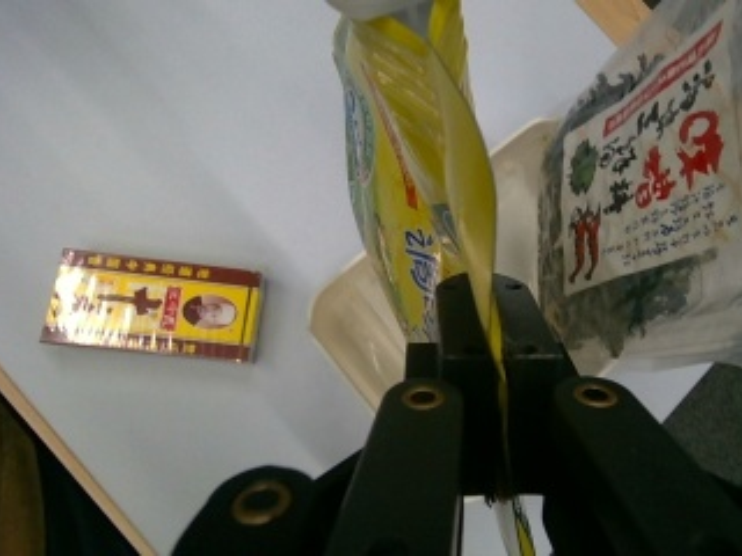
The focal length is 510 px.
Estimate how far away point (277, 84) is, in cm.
37.5
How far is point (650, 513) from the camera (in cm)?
4.9
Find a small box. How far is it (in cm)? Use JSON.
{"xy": [133, 304], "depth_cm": 30.8}
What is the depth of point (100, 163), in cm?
34.3
